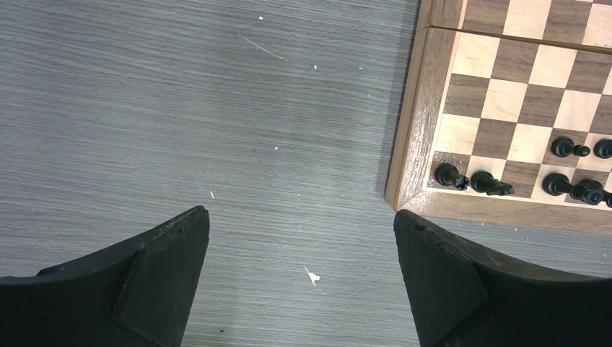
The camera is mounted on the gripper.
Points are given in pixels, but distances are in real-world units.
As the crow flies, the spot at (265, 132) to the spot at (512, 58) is 7.8 in.
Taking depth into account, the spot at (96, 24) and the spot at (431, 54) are 10.0 in apart.
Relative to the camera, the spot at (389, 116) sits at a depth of 10.3 in.
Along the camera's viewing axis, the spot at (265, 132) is 10.3 in out.
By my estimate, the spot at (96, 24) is 9.3 in from the camera.
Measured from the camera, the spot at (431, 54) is 8.9 in away.
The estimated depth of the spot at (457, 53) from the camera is 8.9 in.
